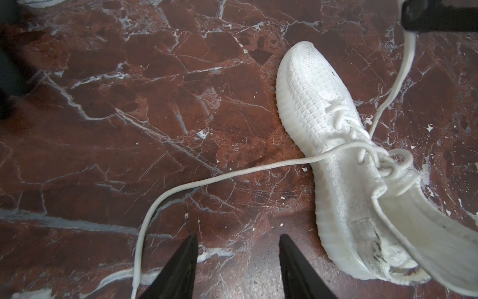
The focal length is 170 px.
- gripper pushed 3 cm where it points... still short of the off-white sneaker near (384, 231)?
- nope
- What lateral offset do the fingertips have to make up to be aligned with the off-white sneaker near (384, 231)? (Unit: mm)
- right by 105 mm
